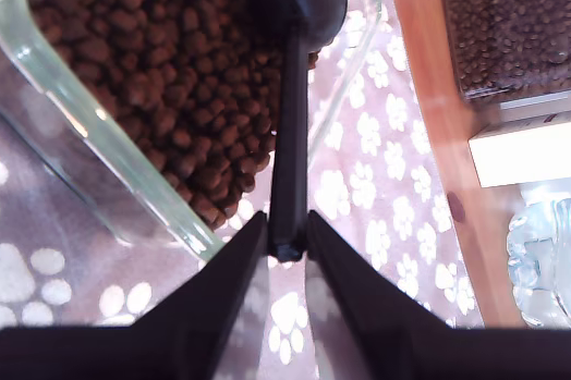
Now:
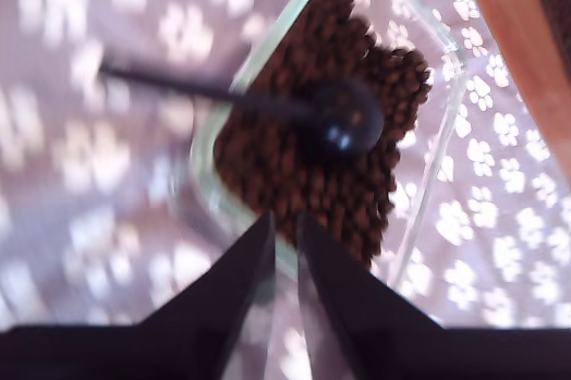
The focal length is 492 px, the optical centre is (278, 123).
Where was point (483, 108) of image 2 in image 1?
[378, 85]
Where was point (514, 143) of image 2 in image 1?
[402, 128]
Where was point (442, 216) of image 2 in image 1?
[323, 184]
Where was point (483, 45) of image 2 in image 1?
[388, 21]
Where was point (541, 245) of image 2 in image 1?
[410, 238]
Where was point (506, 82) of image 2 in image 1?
[403, 66]
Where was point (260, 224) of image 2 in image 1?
on the gripper
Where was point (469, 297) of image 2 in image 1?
hidden
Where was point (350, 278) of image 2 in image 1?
on the gripper
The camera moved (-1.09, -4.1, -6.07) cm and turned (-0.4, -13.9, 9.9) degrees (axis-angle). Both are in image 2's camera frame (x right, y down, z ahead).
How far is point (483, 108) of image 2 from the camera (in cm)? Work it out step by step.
Same point in image 1: (378, 85)
Lens distortion: small
With the camera's turn undone = (378, 85) rotated by (0.4, 13.9, -9.9) degrees = (502, 49)
Shift in y = 49 - 108 = -59 px
Pixels from centre = 49 - 123 = -74 px
Depth = (focal length * move down - pixels from centre * move ahead) / shift = (492 * (-4.1) - (-74) * (-6.07)) / (-59) = (-2017.2 - 449.18) / (-59) = -2466.38 / (-59) = 41.8 cm
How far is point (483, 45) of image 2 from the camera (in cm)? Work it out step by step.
Same point in image 1: (388, 21)
Lens distortion: small
With the camera's turn undone = (388, 21) rotated by (0.4, 13.9, -9.9) degrees = (501, -21)
Shift in y = -21 - 45 = -66 px
Pixels from centre = -21 - 123 = -144 px
Depth = (focal length * move down - pixels from centre * move ahead) / shift = (492 * (-4.1) - (-144) * (-6.07)) / (-66) = (-2017.2 - 874.08) / (-66) = -2891.28 / (-66) = 43.8 cm
